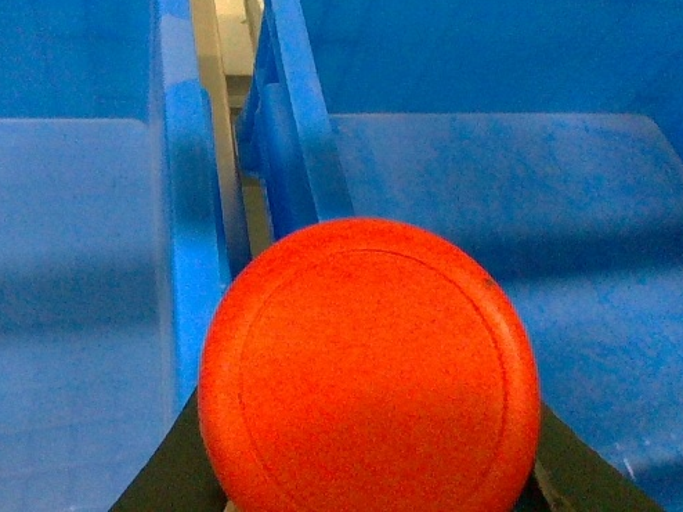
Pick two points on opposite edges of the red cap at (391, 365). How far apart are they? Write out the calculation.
True size ≈ 3.8 cm
Edges: (201, 365), (535, 365)
Size in pixels = 535 - 201 = 334 px
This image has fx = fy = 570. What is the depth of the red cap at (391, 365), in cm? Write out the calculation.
Distance from the camera = focal length * true size / size in pixels = 570 * 3.8 / 334 = 6.5 cm
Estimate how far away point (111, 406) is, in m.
0.306
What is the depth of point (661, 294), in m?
0.432
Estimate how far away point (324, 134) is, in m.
0.234
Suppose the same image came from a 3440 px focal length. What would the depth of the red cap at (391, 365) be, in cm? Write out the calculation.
Distance from the camera = focal length * true size / size in pixels = 3440 * 3.8 / 334 = 39.1 cm
